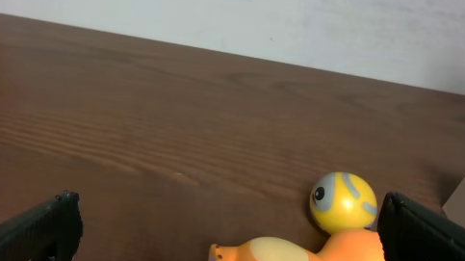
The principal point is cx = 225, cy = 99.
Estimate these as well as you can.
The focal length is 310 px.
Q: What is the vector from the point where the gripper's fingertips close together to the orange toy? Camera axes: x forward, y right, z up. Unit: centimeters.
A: (11.8, 8.8, -7.2)
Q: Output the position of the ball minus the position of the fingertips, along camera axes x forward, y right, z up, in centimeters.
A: (16.9, 10.0, -5.1)
